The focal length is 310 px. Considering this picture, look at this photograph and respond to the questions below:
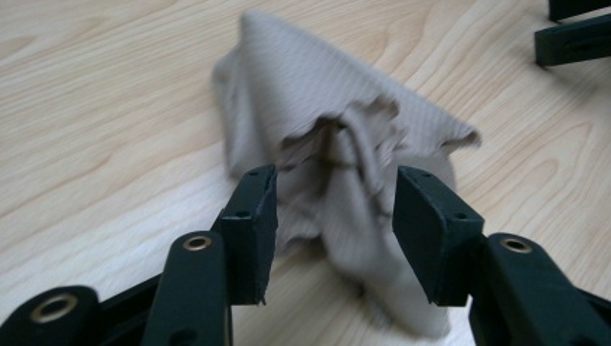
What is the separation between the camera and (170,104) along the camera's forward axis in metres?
0.156

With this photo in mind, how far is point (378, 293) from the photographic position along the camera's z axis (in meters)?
0.117

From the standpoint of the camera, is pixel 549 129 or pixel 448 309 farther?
pixel 549 129

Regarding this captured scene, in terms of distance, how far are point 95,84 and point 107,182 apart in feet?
0.195

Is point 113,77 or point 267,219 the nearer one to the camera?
point 267,219

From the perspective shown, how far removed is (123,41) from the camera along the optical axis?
17.5cm

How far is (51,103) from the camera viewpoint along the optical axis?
0.482 ft

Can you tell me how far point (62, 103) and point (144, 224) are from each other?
3.09 inches

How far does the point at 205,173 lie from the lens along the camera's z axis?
0.139m

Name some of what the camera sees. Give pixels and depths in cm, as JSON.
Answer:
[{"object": "beige cloth", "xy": [339, 157], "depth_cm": 10.1}]

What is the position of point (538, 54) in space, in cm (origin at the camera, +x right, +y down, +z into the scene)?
(15.7, -8.1, 20.9)

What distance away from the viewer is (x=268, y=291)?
0.117m

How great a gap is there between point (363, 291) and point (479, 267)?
0.060m

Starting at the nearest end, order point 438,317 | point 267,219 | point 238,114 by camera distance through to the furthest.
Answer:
point 267,219
point 438,317
point 238,114

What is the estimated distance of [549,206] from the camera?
15.5 cm

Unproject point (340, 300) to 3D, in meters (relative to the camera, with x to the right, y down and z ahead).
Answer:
(0.013, 0.048, 0.119)

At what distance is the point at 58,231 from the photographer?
0.386ft

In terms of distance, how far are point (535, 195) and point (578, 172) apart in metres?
0.037
